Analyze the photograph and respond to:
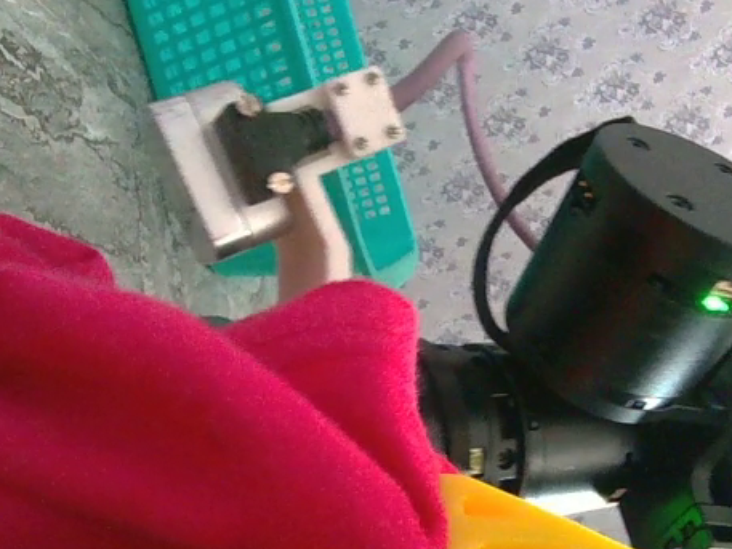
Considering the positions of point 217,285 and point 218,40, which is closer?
point 218,40

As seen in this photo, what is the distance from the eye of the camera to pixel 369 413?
7.8 centimetres

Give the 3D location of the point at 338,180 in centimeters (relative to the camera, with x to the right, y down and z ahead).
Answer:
(-1.4, -5.1, 34.0)

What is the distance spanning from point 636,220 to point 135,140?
0.297 meters

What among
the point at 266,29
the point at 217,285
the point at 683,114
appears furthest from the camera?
the point at 683,114

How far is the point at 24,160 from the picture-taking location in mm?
267

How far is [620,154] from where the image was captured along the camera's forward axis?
14.7 cm

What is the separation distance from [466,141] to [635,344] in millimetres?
579

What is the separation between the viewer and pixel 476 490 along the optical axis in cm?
8.3

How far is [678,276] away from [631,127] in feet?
0.160

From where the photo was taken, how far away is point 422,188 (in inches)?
28.17

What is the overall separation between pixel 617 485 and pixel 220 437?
0.510 feet

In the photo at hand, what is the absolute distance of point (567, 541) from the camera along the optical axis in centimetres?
6.8

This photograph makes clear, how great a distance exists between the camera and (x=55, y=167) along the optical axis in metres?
0.285

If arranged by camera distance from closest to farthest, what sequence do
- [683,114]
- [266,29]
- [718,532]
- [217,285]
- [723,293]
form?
1. [723,293]
2. [718,532]
3. [266,29]
4. [217,285]
5. [683,114]

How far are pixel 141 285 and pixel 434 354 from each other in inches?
7.57

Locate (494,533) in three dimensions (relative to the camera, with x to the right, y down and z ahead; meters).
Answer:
(0.015, 0.030, 0.071)

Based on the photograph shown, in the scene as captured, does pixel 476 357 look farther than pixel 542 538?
Yes

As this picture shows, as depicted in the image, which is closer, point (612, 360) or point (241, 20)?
point (612, 360)

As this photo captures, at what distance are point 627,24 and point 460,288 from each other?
34.2cm

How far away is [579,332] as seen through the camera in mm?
153

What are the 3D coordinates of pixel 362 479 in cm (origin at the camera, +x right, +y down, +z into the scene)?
(0.0, 2.3, 7.1)

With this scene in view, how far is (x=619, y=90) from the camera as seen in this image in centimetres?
66.6
